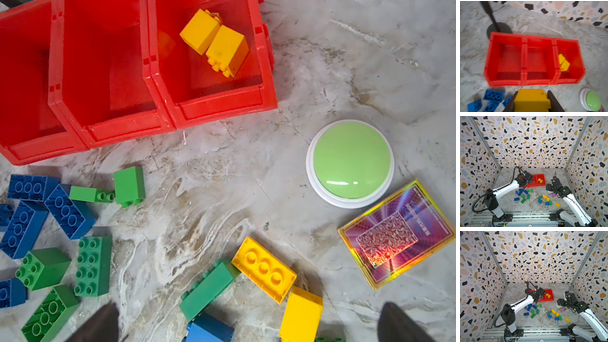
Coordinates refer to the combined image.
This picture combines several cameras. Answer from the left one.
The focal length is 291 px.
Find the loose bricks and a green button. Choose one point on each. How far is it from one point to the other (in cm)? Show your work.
Loose bricks: at (92, 265), depth ~ 34.7 cm
Green button: at (350, 160), depth ~ 27.9 cm
Gap across the image ~ 30.8 cm
Depth gap = 34.7 - 27.9 = 6.8 cm
Distance = sqrt(gap across the image**2 + depth gap**2) = sqrt(30.8**2 + 6.8**2) = 31.5 cm
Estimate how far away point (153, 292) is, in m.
0.342
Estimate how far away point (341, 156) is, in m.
0.282
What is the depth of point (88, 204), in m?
0.385
